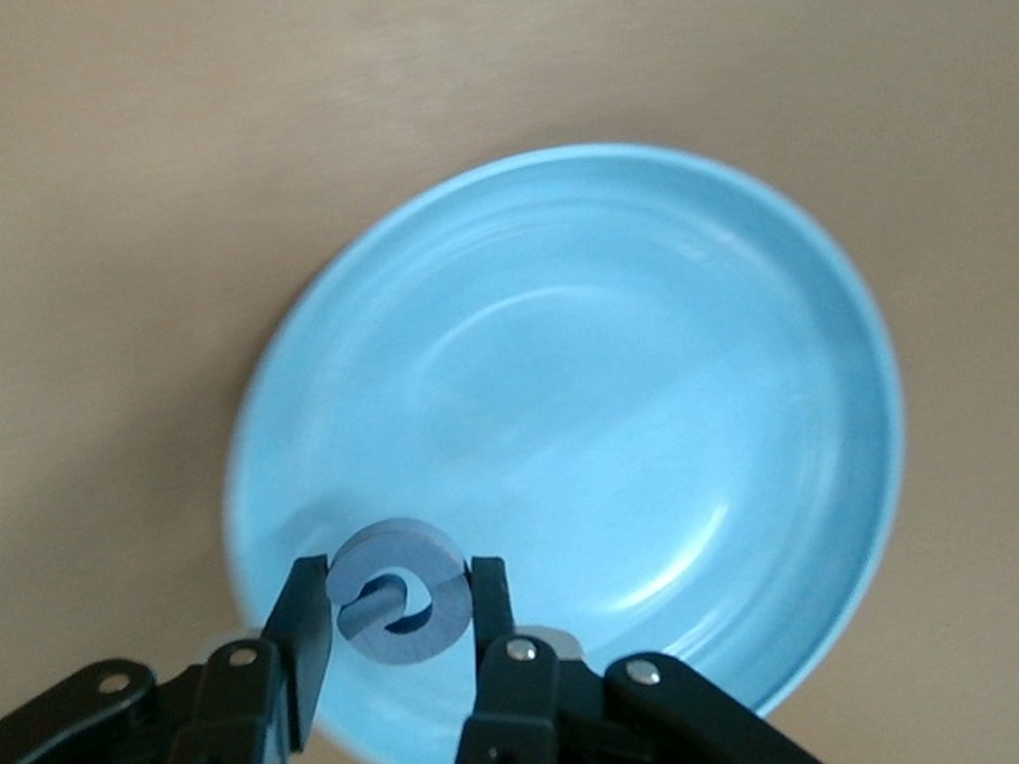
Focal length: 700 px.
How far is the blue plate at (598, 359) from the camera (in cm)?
21.0
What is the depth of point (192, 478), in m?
0.201
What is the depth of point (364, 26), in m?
0.185
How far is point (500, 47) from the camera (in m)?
0.191
